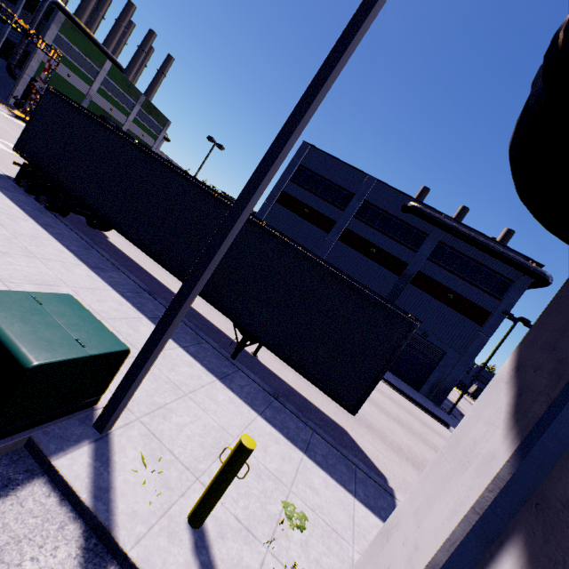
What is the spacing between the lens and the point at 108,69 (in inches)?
1914

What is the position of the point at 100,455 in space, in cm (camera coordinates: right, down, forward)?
(-222, 207, 345)

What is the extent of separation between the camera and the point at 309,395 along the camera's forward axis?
33.0ft

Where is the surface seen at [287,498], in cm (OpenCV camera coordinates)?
(5, 349, 464)

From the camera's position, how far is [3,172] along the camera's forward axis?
11.0m

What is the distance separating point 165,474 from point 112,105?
67435 millimetres

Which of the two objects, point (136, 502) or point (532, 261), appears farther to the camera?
point (532, 261)

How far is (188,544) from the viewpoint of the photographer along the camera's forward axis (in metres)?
3.14

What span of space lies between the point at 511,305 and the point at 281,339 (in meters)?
25.6

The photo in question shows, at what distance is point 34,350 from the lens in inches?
114

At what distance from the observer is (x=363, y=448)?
8734mm

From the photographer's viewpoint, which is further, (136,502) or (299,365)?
(299,365)

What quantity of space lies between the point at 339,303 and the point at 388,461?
5631 millimetres

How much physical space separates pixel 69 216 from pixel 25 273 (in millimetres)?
7600

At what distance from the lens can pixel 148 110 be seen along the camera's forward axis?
2304 inches

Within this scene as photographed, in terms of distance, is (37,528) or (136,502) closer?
(37,528)

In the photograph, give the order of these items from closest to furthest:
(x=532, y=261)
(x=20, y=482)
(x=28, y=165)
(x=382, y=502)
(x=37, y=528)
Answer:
1. (x=37, y=528)
2. (x=20, y=482)
3. (x=382, y=502)
4. (x=28, y=165)
5. (x=532, y=261)

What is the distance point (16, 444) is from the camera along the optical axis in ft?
10.1

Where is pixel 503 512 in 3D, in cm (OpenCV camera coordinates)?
(160, 166, 207)

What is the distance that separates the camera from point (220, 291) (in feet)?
27.0

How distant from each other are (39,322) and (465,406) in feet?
186

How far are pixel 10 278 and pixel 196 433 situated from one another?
4644 mm

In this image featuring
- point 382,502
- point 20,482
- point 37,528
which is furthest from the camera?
point 382,502
